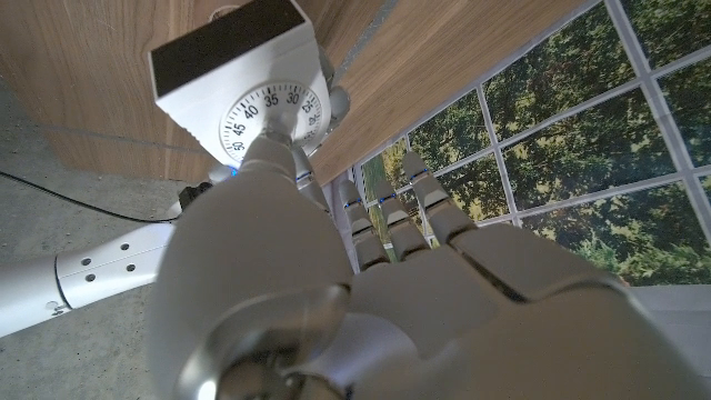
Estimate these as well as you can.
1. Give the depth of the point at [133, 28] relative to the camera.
35.4 cm
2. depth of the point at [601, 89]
38.1 cm
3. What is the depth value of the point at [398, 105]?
57.5 cm
